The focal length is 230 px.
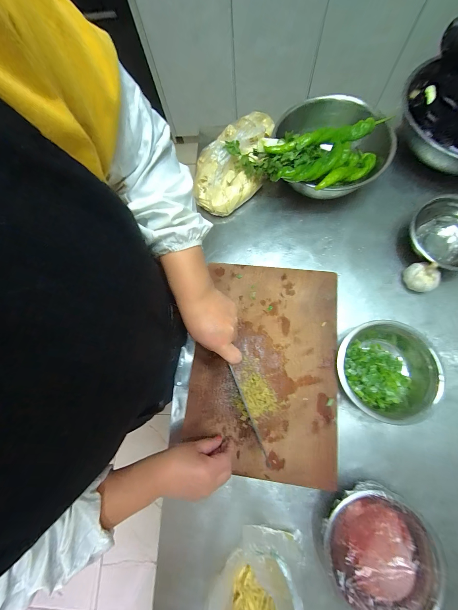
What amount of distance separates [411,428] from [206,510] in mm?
401

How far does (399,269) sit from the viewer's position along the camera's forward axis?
510mm

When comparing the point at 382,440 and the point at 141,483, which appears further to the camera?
the point at 382,440

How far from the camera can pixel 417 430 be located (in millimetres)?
423

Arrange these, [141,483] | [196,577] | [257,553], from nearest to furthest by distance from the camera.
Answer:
[257,553], [141,483], [196,577]

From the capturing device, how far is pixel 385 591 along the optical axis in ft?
1.09

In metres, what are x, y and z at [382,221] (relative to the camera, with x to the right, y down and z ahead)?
(0.351, -0.191, 0.534)

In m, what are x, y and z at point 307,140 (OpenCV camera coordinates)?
(0.158, -0.331, 0.470)

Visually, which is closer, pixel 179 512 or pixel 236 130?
pixel 179 512

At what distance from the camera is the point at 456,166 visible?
0.51 metres

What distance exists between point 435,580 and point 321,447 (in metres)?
0.21

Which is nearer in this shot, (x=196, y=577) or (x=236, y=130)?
(x=196, y=577)

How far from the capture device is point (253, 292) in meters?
0.49

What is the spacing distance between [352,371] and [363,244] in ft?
0.94

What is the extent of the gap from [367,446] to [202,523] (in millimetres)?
325

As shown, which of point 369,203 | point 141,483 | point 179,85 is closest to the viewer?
point 141,483

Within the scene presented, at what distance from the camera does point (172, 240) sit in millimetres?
289

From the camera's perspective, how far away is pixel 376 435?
1.409 feet

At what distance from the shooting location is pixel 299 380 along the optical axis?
1.435 feet

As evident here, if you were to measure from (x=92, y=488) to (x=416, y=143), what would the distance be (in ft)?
2.68

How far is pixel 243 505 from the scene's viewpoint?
41.2 cm

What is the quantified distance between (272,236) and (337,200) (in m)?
0.17

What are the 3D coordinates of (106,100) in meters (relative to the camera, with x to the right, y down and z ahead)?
(-0.101, -0.169, 0.192)
